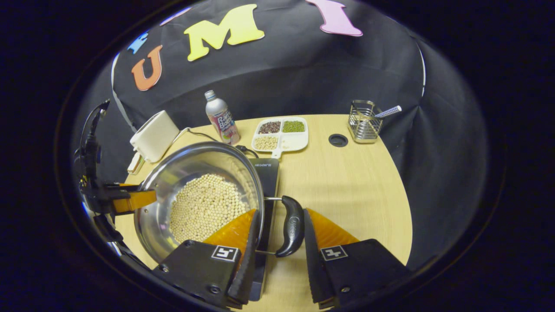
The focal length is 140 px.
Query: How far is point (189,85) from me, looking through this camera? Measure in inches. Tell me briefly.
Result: The picture puts point (189,85) at a depth of 18.6 inches.
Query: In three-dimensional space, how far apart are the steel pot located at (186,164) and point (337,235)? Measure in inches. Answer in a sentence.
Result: The distance from the steel pot located at (186,164) to point (337,235) is 11.1 inches.
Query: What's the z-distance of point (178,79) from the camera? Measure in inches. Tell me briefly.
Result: The picture puts point (178,79) at a depth of 17.0 inches.
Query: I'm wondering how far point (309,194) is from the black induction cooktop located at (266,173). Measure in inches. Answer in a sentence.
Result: The real-world distance between the black induction cooktop located at (266,173) and point (309,194) is approximately 3.7 inches.
